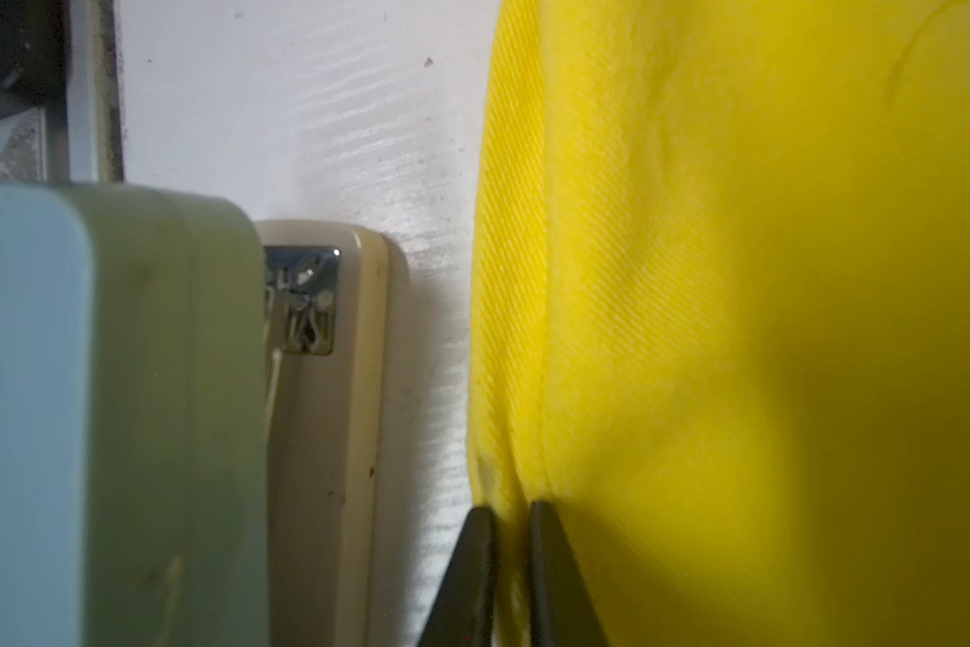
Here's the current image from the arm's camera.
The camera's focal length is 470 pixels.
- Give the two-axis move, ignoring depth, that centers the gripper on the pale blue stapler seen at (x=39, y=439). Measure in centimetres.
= left by 5.1, up by 4.8
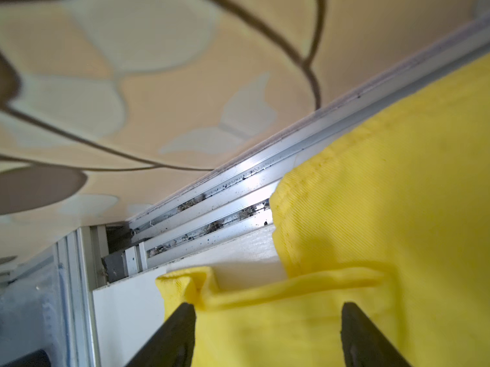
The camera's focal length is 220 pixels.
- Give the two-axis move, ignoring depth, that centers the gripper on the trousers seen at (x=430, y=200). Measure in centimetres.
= right by 8.5, up by 3.3
